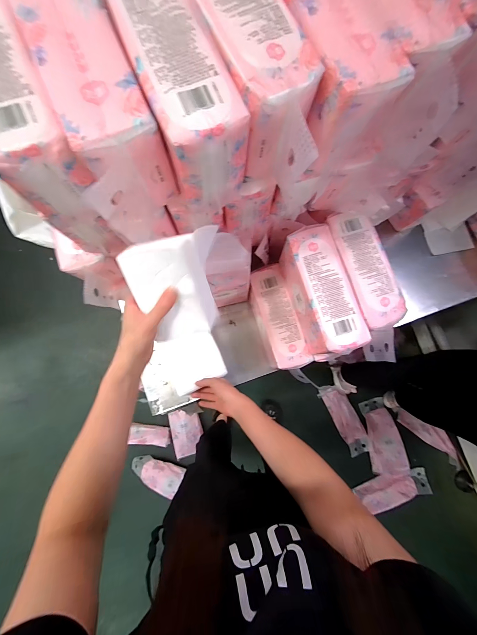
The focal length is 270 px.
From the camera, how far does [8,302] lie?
149.8 centimetres

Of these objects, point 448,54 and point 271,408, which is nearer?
point 448,54

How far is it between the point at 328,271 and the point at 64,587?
560 millimetres

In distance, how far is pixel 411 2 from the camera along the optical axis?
0.966 ft

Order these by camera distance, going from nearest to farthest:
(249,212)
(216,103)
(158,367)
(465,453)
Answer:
(216,103) < (249,212) < (158,367) < (465,453)

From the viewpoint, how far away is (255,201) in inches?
16.33

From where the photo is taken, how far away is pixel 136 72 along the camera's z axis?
27.2 cm

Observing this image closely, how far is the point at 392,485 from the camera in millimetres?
1270

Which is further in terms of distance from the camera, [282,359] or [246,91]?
[282,359]

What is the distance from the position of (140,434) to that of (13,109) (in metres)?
1.28

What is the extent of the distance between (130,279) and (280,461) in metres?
0.36

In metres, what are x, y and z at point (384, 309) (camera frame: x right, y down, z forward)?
(0.277, -0.015, 0.505)

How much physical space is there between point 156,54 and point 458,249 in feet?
2.94

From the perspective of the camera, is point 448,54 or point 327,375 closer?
point 448,54

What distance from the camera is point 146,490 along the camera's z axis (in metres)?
1.23

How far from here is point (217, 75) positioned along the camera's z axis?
270mm

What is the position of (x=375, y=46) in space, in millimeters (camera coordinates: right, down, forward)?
(146, -290, 283)

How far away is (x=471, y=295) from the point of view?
0.74m

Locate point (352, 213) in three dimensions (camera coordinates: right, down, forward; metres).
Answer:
(0.220, -0.201, 0.515)

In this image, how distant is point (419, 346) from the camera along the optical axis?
1274 millimetres

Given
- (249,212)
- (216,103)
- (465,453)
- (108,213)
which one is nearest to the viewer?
(216,103)

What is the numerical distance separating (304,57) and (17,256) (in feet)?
5.70

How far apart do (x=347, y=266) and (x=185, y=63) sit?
39.8cm
